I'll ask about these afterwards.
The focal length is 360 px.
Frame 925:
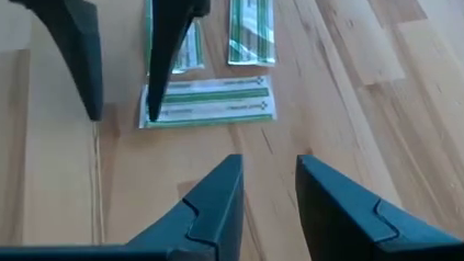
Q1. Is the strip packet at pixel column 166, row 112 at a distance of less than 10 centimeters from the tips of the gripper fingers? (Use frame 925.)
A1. No

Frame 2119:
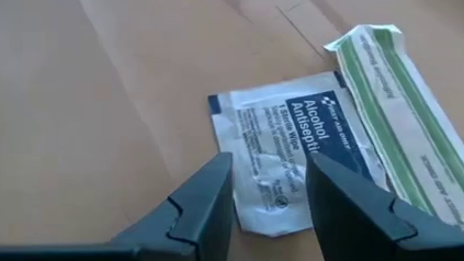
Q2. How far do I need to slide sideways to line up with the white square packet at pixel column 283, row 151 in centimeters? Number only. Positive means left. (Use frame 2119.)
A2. -0.4

